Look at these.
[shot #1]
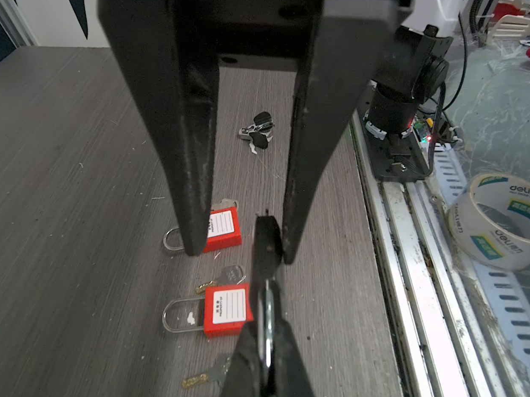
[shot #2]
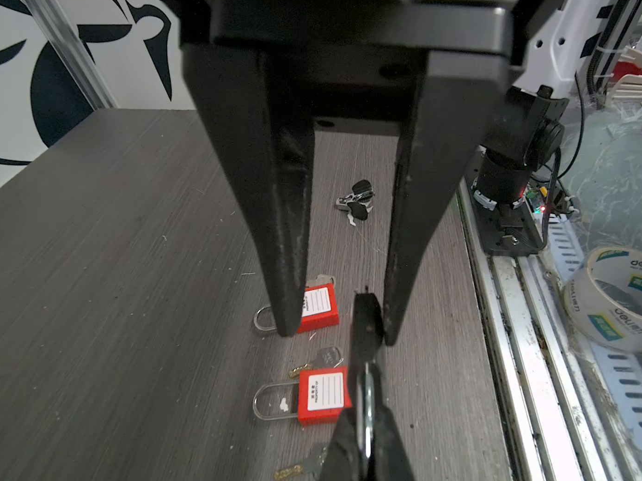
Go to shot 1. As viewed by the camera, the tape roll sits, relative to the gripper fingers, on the right.
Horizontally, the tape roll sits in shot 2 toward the right.
